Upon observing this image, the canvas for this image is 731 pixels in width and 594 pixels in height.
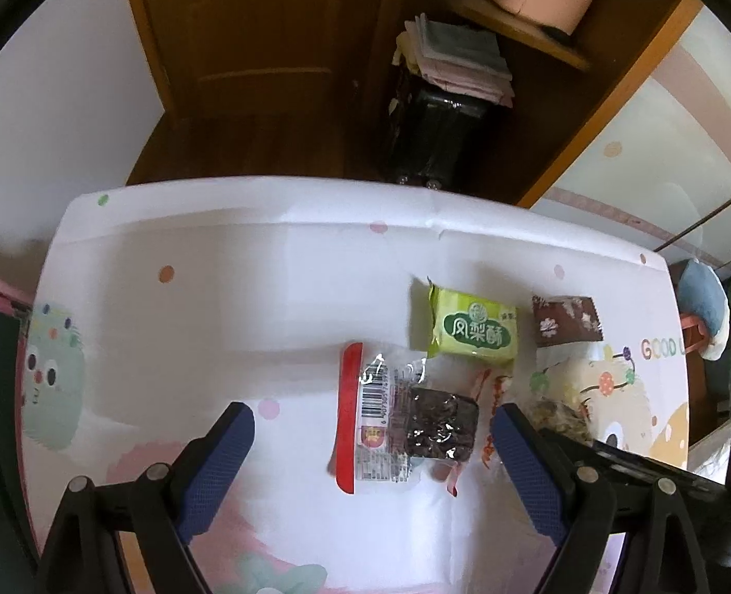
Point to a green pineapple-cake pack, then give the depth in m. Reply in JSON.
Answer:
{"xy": [474, 326], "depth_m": 0.184}

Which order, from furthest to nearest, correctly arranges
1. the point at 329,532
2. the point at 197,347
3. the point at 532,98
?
the point at 532,98 > the point at 197,347 > the point at 329,532

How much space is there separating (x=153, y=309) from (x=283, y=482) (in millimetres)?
132

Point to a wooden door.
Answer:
(247,46)

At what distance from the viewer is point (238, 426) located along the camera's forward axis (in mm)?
96

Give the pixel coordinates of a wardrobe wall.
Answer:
(682,150)

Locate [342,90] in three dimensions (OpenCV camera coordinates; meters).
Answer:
(-0.092, -0.814, 1.066)

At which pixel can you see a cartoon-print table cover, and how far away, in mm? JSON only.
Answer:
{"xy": [247, 290], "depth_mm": 183}

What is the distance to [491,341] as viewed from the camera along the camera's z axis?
0.180 metres

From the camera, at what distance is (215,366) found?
165 mm

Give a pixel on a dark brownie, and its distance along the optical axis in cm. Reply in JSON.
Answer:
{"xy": [402, 424], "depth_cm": 16.7}

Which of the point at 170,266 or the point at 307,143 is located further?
the point at 307,143

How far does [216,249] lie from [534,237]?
233mm

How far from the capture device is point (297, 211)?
20.5 cm

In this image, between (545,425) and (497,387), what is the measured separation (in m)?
0.044

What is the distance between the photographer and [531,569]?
0.451 ft

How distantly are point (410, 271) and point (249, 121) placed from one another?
4.044 feet

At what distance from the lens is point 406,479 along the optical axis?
0.157 metres

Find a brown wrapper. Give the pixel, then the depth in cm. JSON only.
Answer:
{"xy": [565, 320], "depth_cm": 19.5}

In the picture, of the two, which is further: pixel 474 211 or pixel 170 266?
pixel 474 211

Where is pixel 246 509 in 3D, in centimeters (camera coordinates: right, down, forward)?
(-6.7, 11.7, 14.0)

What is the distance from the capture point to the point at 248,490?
144mm

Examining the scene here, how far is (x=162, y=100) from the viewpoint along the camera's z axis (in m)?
0.944
